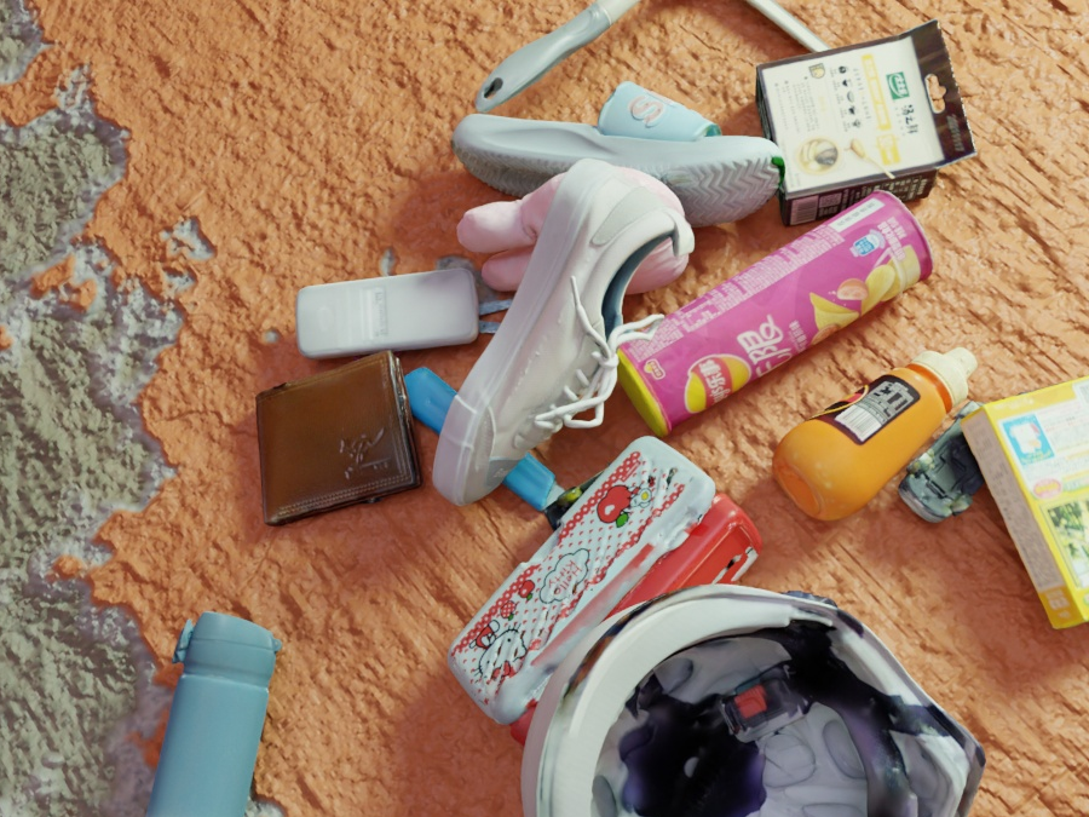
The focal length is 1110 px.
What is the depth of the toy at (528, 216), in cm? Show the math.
Edge pixels: (455, 232), (681, 210)
True size parallel to the image plane ≈ 15.7 cm
Apparent size = √((681 - 455)² + (232 - 210)²) = 227 px
Depth = focal length × true size / apparent size = 1110 × 15.7 / 227 = 76.8 cm
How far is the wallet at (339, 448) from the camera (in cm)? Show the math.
Edge pixels: (259, 456), (411, 418)
True size parallel to the image plane ≈ 11.3 cm
Apparent size = √((411 - 259)² + (456 - 418)²) = 157 px
Depth = focal length × true size / apparent size = 1110 × 11.3 / 157 = 79.9 cm
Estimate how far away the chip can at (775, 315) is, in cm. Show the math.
Edge pixels: (629, 399), (918, 223)
True size parallel to the image plane ≈ 22.7 cm
Apparent size = √((918 - 629)² + (399 - 223)²) = 338 px
Depth = focal length × true size / apparent size = 1110 × 22.7 / 338 = 74.5 cm
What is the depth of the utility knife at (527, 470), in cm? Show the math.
Edge pixels: (404, 376), (554, 502)
True size parallel to the image plane ≈ 13.9 cm
Apparent size = √((554 - 404)² + (502 - 376)²) = 196 px
Depth = focal length × true size / apparent size = 1110 × 13.9 / 196 = 78.7 cm
